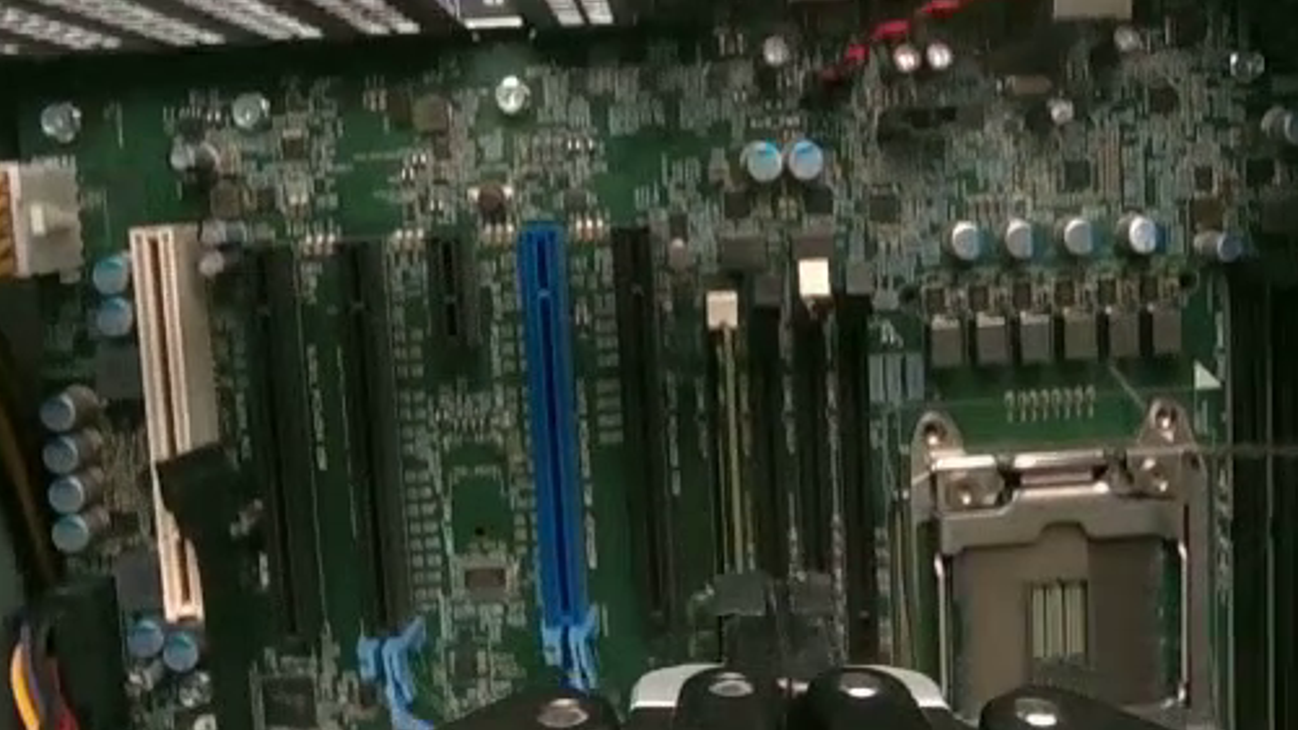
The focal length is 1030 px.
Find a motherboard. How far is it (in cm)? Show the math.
Location: (549, 341)
Endpoints: (45, 456), (1226, 379)
Apparent size = √((1226 - 45)² + (456 - 379)²) = 1184 px
Real size ≈ 27.1 cm
Distance = focal length · real size / apparent size = 1030 · 27.1 / 1184 = 23.6 cm
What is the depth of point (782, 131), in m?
0.234
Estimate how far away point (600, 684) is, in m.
0.240
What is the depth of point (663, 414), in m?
0.234
